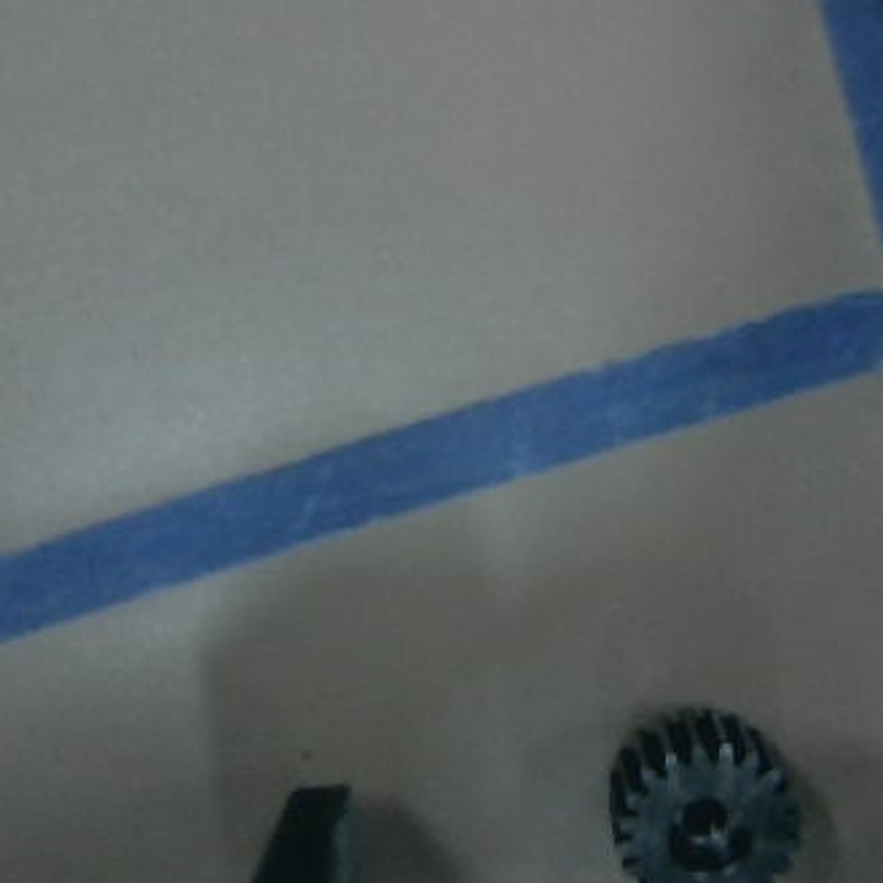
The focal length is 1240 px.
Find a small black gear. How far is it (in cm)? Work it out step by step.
Pixel: (701, 801)
Opposite edges: (618, 845), (786, 780)
Span in the image = √((786 − 618)² + (845 − 780)²) = 180 px
Actual span ≈ 2.2 cm
Distance from the camera = focal length × actual span / span in the image = 1240 × 2.2 / 180 = 15.2 cm
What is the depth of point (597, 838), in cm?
15.7
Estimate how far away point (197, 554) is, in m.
0.149
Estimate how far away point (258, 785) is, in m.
0.154
